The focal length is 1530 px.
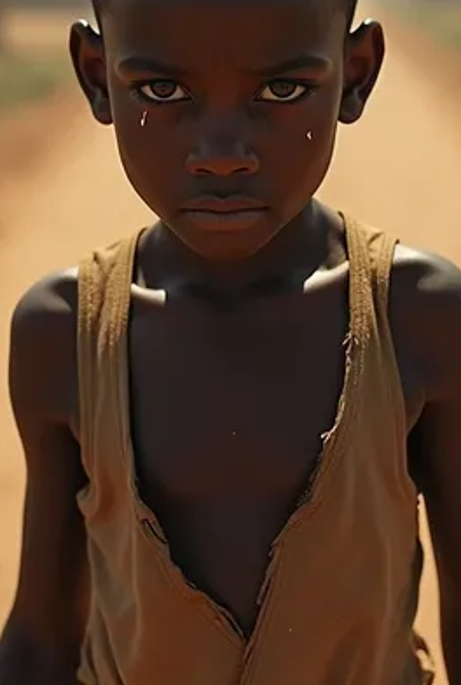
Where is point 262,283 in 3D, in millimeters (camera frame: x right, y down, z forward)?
(31, -57, 1482)

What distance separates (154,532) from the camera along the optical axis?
4.63 feet

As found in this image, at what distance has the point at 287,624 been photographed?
1.41m

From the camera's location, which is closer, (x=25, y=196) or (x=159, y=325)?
(x=159, y=325)

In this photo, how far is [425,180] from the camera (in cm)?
1142

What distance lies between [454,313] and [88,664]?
531 millimetres

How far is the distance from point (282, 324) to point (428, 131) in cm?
1441

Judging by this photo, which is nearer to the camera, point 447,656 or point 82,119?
point 447,656

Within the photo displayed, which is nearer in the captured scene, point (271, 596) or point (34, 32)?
point (271, 596)

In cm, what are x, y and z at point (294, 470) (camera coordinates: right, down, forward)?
(6, 12, 142)

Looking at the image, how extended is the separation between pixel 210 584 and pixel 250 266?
0.99 feet

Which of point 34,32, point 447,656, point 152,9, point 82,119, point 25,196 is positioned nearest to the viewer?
point 152,9

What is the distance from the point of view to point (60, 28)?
127 feet

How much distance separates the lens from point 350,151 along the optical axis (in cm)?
1339

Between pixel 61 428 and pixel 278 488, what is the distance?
0.24 m

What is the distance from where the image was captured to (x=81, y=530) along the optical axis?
160cm

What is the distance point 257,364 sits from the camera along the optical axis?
1.45 m

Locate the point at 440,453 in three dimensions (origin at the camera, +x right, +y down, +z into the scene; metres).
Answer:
(0.21, 0.11, 1.51)

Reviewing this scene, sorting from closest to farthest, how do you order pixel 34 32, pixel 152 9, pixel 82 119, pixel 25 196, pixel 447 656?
pixel 152 9 → pixel 447 656 → pixel 25 196 → pixel 82 119 → pixel 34 32

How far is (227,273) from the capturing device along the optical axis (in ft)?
4.86

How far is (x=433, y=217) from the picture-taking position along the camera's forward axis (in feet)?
31.4

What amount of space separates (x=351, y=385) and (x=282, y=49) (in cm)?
32

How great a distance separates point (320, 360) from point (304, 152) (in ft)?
0.72
